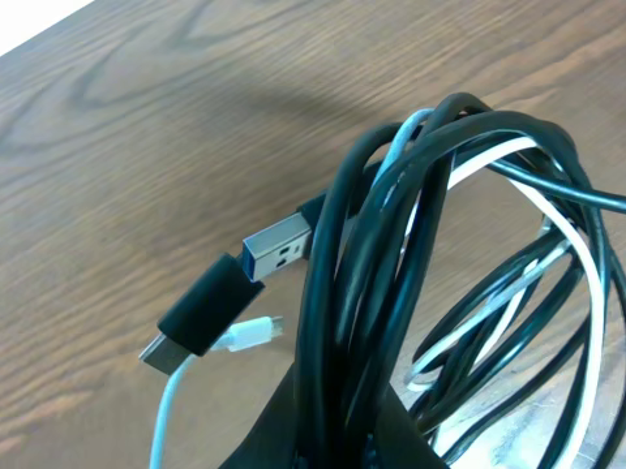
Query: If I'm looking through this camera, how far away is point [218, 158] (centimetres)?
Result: 37.4 centimetres
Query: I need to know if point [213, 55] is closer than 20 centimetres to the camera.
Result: no
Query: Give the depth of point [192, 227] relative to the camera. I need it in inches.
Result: 14.2 inches
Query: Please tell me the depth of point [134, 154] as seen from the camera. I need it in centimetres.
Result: 38.9 centimetres
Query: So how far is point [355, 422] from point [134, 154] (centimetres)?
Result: 37.3 centimetres
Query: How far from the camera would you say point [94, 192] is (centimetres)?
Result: 38.5 centimetres
